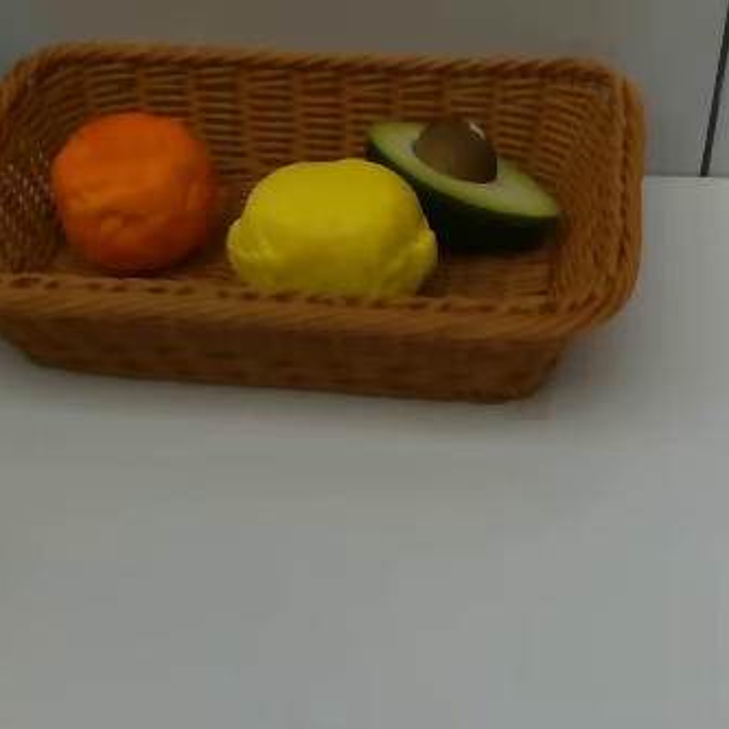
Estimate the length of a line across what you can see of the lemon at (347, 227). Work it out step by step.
True span ≈ 8.1 cm
Edges: (233, 227), (427, 227)
Apparent span = 427 - 233 = 194 px
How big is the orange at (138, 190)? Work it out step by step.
True span ≈ 7.1 cm
Edges: (59, 214), (214, 168)
Apparent span = √((214 - 59)² + (214 - 168)²) = 162 px
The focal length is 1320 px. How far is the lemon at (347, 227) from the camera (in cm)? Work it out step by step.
Depth = focal length · true span / apparent span = 1320 · 8.1 / 194 = 55.1 cm
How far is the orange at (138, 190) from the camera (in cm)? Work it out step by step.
Depth = focal length · true span / apparent span = 1320 · 7.1 / 162 = 57.9 cm
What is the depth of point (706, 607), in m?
0.473
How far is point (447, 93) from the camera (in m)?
0.618
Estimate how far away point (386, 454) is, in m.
0.537
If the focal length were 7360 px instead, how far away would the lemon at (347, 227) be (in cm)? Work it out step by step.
Depth = focal length · true span / apparent span = 7360 · 8.1 / 194 = 307.3 cm
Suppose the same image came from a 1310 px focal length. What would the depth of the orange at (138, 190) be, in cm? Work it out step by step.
Depth = focal length · true span / apparent span = 1310 · 7.1 / 162 = 57.4 cm
